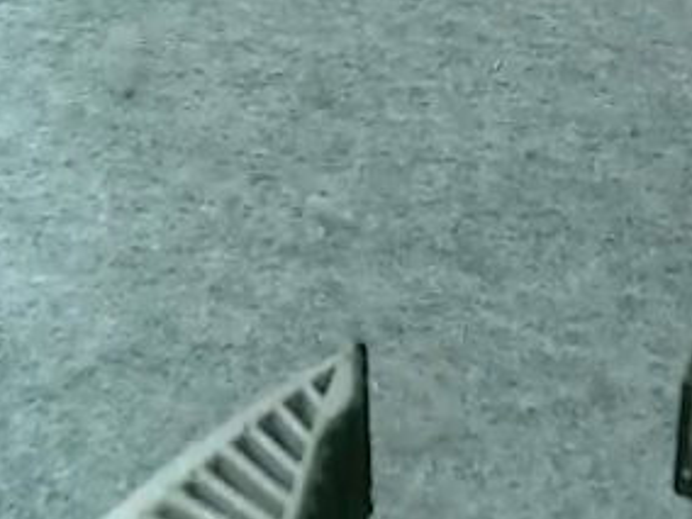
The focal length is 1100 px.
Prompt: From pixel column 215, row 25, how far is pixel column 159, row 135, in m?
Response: 0.060 m

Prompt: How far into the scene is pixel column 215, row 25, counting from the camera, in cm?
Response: 37.3 cm

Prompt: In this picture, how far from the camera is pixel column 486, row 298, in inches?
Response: 11.0 in

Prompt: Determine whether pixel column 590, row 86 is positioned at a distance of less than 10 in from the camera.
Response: no

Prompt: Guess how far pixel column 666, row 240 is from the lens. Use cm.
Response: 29.3 cm

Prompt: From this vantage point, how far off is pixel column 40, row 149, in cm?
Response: 32.7 cm

